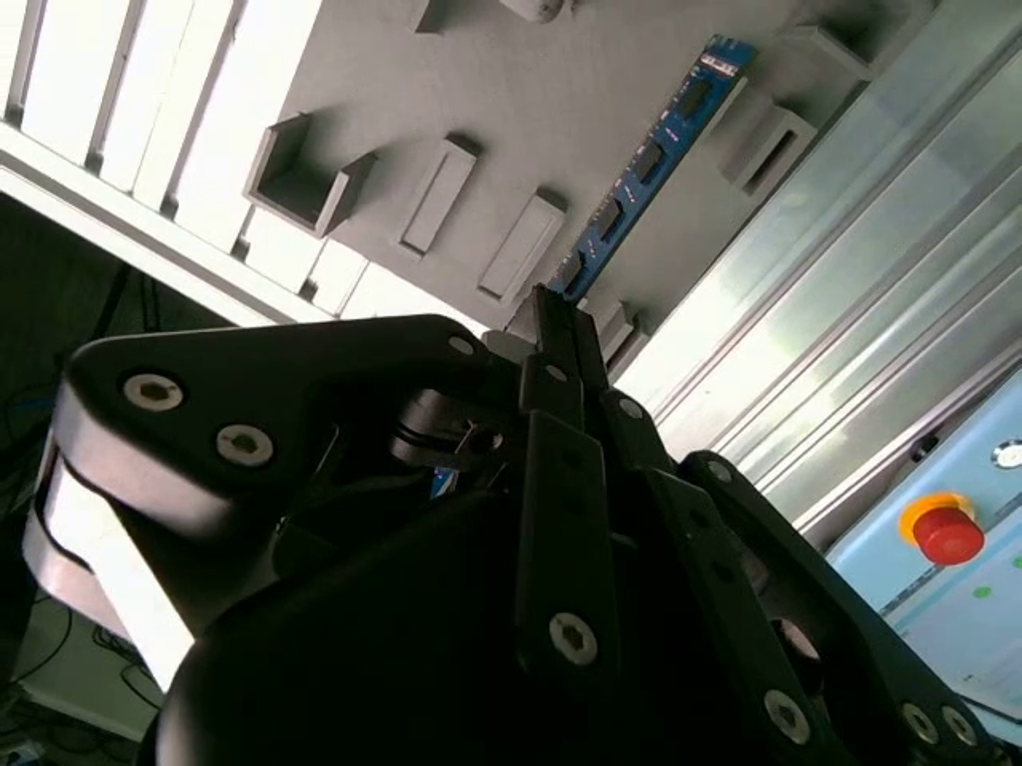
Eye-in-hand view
**Excluding the object nearer the right edge of the view, which one remains, the red push button at (949, 538) or the grey fixture block at (522, 248)?**
The grey fixture block

**Should the camera swing right or left to carry the red push button at (949, 538) away from the centre of the view?**
Left

